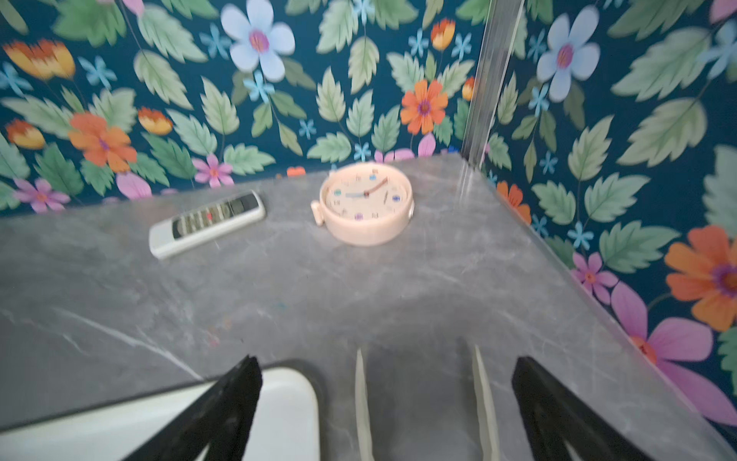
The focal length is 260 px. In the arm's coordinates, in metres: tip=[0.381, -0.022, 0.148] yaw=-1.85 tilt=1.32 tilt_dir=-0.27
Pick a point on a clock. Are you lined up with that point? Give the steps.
Clock: pixel (365, 204)
Where the gripper would land, going straight down: (391, 453)
Gap right in the picture ≈ -0.027 m
Gap up in the picture ≈ 0.231 m
Picture right, in the arm's axes = (cos(yaw), sin(yaw)) = (cos(-1.85), sin(-1.85)) = (-0.276, -0.961)
Picture up, in the arm's axes = (-sin(yaw), cos(yaw)) = (0.961, -0.276)
Move = gap right × picture right + gap up × picture up = -0.027 × (-0.276, -0.961) + 0.231 × (0.961, -0.276) = (0.229, -0.038) m
Target = tip + move = (0.381, -0.022) + (0.229, -0.038) = (0.610, -0.060) m
Length of the move = √(0.229² + (-0.038)²) = 0.232 m
Lined up (within 0.02 m)? 0.232 ≥ 0.02, so no
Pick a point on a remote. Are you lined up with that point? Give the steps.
Remote: pixel (207, 223)
Where the gripper would land, going straight down: (391, 453)
Gap right in the picture ≈ -0.233 m
Gap up in the picture ≈ 0.217 m
Picture right, in the arm's axes = (cos(yaw), sin(yaw)) = (cos(-1.85), sin(-1.85)) = (-0.276, -0.961)
Picture up, in the arm's axes = (-sin(yaw), cos(yaw)) = (0.961, -0.276)
Move = gap right × picture right + gap up × picture up = -0.233 × (-0.276, -0.961) + 0.217 × (0.961, -0.276) = (0.273, 0.164) m
Target = tip + move = (0.381, -0.022) + (0.273, 0.164) = (0.654, 0.142) m
Length of the move = √(0.273² + 0.164²) = 0.318 m
Lined up (within 0.02 m)? 0.318 ≥ 0.02, so no
